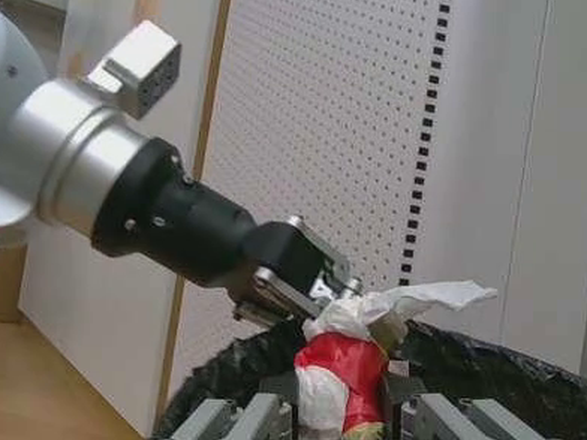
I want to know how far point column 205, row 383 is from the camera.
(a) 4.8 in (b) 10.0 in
b

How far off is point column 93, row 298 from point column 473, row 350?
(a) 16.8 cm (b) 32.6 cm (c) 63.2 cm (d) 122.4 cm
d

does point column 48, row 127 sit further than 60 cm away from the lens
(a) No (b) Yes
a

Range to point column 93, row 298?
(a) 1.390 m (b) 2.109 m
a

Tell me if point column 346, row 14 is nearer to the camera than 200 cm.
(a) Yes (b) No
a

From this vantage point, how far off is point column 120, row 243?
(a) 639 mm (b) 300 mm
b

